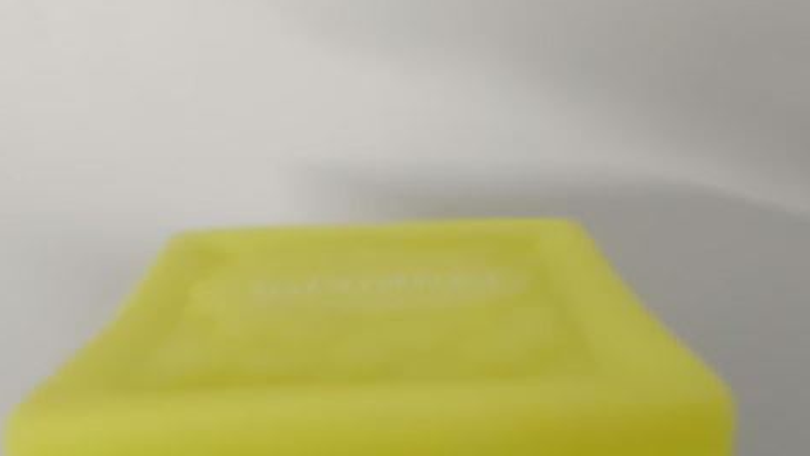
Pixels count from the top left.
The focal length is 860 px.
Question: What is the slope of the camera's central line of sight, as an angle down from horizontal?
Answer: roughly 77°

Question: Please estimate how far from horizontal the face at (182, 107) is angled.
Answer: roughly 0°

